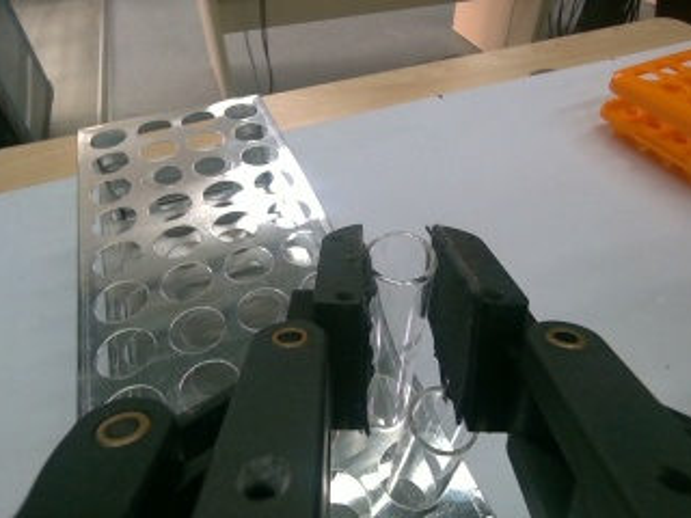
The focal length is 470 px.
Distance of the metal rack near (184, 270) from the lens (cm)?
18.1
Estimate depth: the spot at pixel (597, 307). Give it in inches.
10.1
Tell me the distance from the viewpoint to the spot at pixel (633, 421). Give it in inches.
2.2
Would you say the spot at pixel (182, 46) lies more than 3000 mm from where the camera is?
no
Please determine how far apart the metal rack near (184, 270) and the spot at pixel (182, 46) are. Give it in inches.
92.7
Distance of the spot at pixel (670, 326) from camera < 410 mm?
yes
